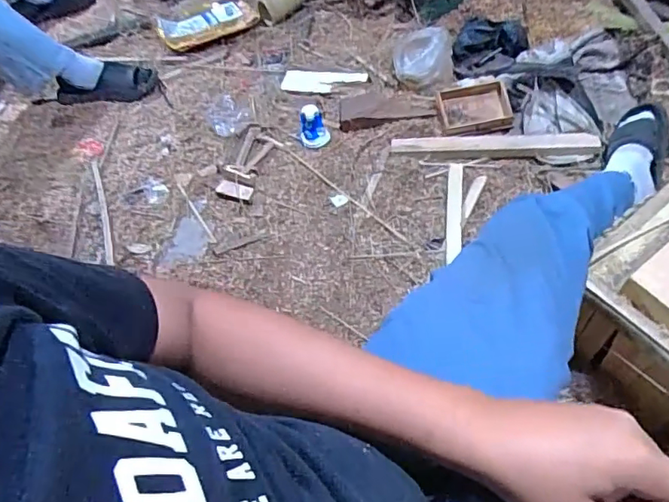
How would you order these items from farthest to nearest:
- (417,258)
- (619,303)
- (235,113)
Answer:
(235,113) > (417,258) > (619,303)

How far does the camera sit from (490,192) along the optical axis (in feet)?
3.836

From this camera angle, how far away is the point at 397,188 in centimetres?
118.3

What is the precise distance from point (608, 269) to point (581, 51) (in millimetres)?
780

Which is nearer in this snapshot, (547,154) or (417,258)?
(417,258)

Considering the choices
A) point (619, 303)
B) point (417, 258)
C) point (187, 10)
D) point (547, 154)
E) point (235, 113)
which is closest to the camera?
point (619, 303)

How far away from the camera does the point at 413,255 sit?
1079 millimetres

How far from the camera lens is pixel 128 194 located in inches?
47.33

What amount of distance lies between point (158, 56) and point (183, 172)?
1.516 feet

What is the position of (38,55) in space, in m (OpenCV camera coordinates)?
(-0.679, -0.451, 1.292)

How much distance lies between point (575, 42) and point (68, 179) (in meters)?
1.242

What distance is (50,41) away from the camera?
1274 millimetres

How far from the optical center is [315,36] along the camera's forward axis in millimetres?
1547

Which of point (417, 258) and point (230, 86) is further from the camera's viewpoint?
point (230, 86)

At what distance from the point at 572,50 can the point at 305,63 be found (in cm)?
69.4

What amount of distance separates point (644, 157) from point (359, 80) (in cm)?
69.9

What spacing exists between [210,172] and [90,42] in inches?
26.43

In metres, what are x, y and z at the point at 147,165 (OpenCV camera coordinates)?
(-0.428, -0.196, 1.270)

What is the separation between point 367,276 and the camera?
3.499 ft

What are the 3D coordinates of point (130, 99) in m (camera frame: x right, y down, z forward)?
(-0.520, -0.389, 1.420)

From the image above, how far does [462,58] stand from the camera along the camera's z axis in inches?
52.90

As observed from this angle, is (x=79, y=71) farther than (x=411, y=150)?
Yes

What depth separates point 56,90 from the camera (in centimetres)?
143.2
